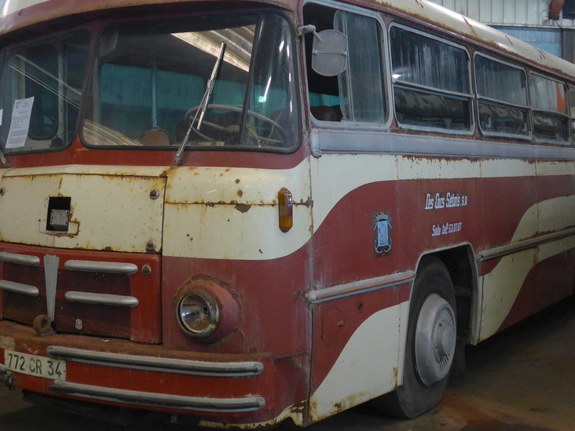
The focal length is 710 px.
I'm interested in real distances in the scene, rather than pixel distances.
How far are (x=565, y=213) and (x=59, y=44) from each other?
18.0 feet

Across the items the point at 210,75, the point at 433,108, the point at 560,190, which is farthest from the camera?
the point at 560,190

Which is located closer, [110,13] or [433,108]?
[110,13]

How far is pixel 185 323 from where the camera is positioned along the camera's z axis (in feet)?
10.8

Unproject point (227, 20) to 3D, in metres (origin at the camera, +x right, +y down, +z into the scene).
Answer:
(-0.30, -0.99, 3.54)

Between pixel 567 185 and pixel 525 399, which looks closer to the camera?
pixel 525 399

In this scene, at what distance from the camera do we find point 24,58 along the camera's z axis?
4226 millimetres

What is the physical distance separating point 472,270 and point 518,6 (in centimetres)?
1191

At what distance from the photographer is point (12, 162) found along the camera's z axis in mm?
4130

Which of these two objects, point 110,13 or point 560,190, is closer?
point 110,13

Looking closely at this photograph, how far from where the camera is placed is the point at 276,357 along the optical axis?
337 centimetres

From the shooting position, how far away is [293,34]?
3523 millimetres

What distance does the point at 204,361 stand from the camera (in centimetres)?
318

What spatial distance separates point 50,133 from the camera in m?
3.99

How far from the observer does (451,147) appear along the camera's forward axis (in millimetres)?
5039

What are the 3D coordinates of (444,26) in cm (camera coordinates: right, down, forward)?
(111, -135, 509)

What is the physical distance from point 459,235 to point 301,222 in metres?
2.01

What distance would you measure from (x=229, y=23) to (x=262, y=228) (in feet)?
3.52

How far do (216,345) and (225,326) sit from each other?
0.12 m

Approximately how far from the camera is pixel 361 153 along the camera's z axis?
399 cm

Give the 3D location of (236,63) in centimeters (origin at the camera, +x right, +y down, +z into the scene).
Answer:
(-26, -76, 349)

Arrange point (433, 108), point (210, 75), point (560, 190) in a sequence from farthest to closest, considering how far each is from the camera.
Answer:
point (560, 190) > point (433, 108) > point (210, 75)

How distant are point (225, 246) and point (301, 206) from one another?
441 millimetres
